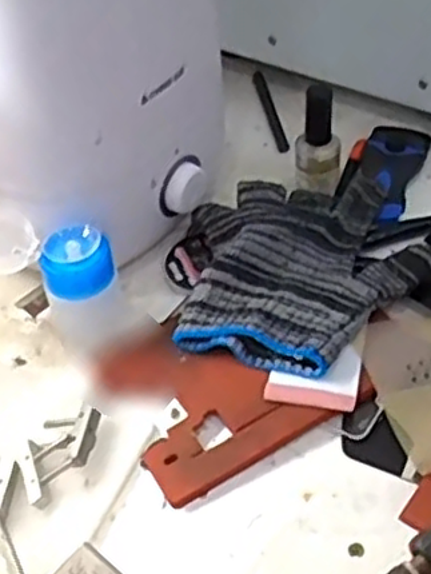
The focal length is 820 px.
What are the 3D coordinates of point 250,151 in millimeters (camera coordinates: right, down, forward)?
(27, -107, 639)

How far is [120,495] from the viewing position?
436 millimetres

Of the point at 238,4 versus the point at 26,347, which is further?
the point at 238,4

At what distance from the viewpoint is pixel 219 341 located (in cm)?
46.6

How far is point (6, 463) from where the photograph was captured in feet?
1.437

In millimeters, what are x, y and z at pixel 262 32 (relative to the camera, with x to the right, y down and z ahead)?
(37, -202, 644)

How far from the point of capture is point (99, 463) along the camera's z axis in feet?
1.462

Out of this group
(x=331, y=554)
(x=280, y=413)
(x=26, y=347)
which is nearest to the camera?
(x=331, y=554)

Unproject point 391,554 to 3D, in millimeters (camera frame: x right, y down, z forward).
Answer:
(87, 132, 402)

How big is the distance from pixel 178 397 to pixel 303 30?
1.034ft

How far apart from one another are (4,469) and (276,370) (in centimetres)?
15.6

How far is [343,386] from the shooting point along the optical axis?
1.488 ft

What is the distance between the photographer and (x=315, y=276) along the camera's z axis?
0.503m

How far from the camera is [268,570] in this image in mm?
401

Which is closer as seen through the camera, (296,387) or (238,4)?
(296,387)

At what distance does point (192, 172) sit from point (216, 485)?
0.195 meters

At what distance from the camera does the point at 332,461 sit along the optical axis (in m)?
0.438

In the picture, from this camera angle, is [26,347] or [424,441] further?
[26,347]

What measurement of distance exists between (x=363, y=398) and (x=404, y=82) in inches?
10.53

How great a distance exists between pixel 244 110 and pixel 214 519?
0.364 meters

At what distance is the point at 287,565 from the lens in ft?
1.320

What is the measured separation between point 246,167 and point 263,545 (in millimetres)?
316

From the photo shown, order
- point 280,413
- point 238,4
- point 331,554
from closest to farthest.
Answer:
point 331,554 < point 280,413 < point 238,4
